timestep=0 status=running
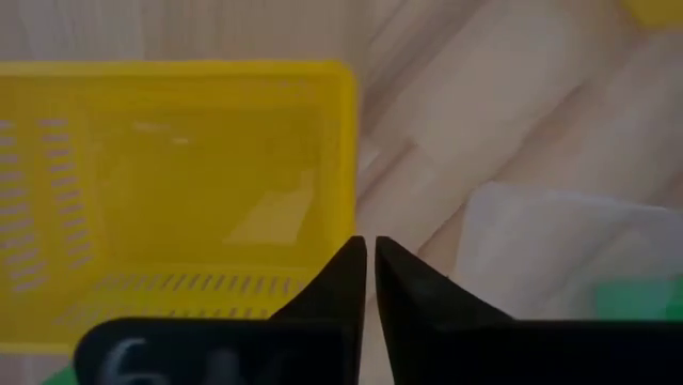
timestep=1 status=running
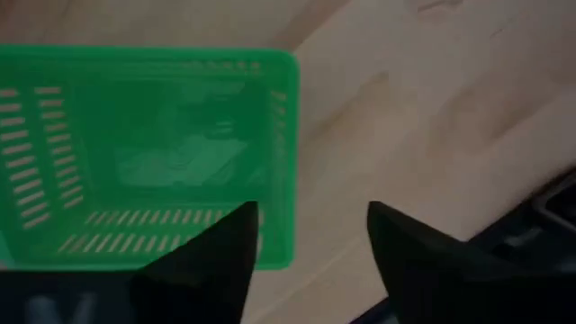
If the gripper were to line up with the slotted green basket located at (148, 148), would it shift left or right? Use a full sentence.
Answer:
For alignment with the slotted green basket located at (148, 148), the direction of travel is left.
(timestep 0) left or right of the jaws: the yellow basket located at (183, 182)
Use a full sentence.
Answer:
In the photo, the yellow basket located at (183, 182) is found to the left of the gripper.
